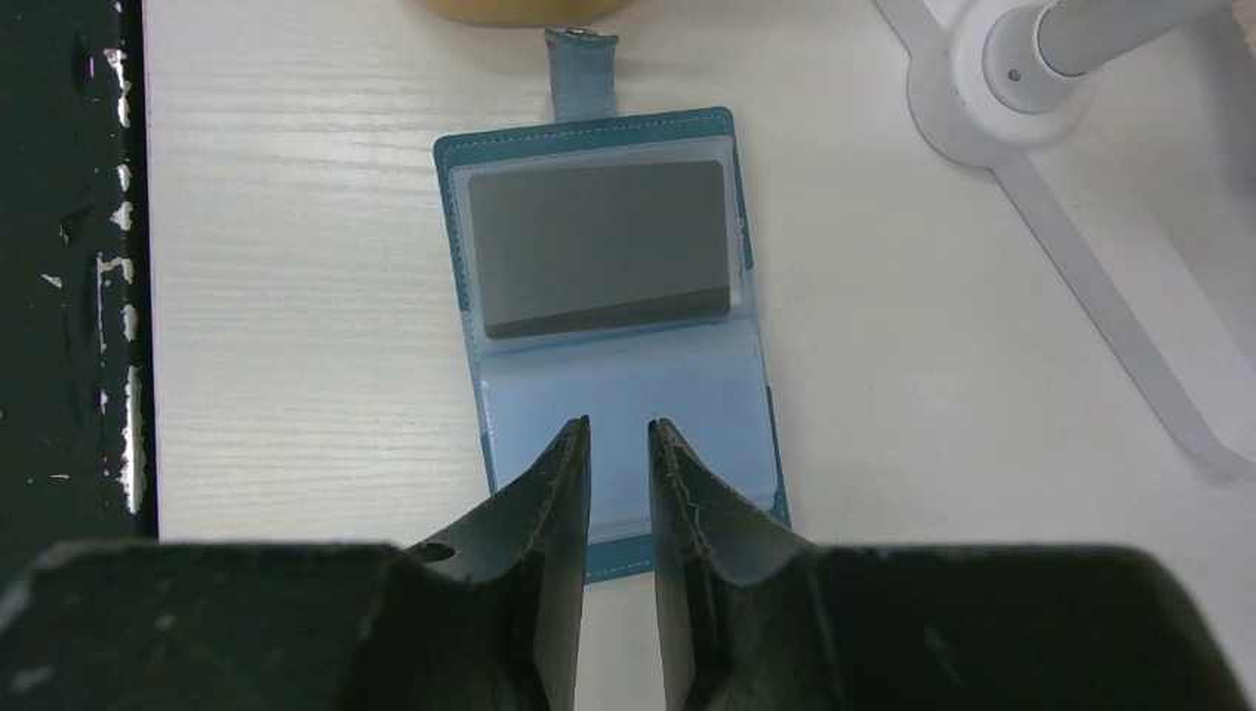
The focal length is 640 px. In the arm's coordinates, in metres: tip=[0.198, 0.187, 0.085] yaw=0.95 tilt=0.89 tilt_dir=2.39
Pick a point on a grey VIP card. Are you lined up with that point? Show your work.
Grey VIP card: pixel (599, 240)
Spot straight below the gripper: (588, 405)
Offset right in the image: about 0.003 m
Offset up in the image: about 0.055 m
Image right, in the arm's axes = (cos(yaw), sin(yaw)) = (cos(0.95), sin(0.95)) = (0.582, 0.813)
Image up, in the arm's axes = (-sin(yaw), cos(yaw)) = (-0.813, 0.582)
Move = offset right * image right + offset up * image up = 0.003 * (0.582, 0.813) + 0.055 * (-0.813, 0.582) = (-0.043, 0.034) m
Goal = tip + move = (0.198, 0.187) + (-0.043, 0.034) = (0.155, 0.221) m
Length of the move = sqrt((-0.043)^2 + 0.034^2) = 0.055 m
Lined up (within 0.02 m)? 0.055 >= 0.02, so no
